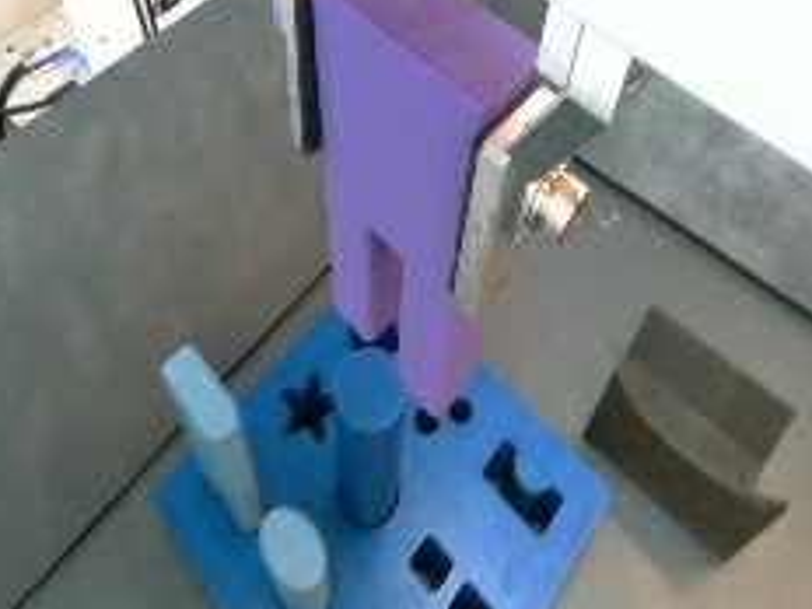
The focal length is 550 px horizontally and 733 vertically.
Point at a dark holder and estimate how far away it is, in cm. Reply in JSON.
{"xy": [694, 432], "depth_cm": 44.8}
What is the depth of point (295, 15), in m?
0.139
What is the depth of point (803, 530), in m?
0.416
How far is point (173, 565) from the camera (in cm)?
40.6
